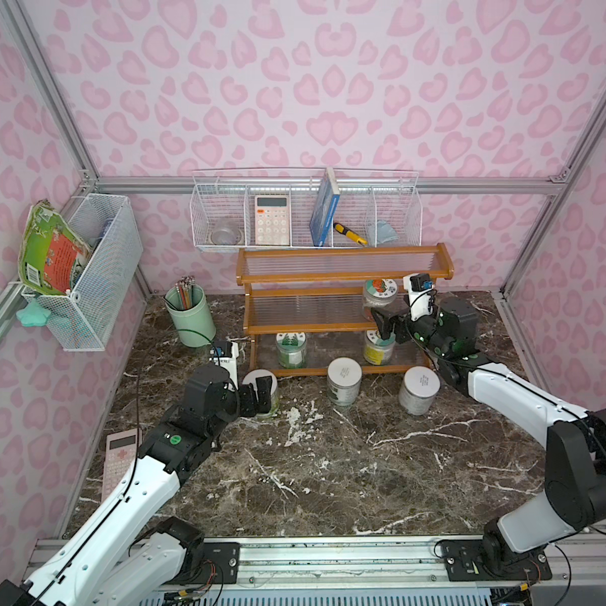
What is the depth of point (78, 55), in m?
0.775
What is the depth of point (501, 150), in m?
0.932
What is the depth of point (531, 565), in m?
0.737
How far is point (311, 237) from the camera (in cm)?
101.2
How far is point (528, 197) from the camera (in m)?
1.025
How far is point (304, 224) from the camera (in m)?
1.075
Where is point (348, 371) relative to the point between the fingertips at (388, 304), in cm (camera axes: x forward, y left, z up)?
5.0, 8.7, -16.3
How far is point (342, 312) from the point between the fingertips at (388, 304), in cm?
26.9
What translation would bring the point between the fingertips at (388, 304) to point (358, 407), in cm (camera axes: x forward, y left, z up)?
9.8, 5.7, -26.1
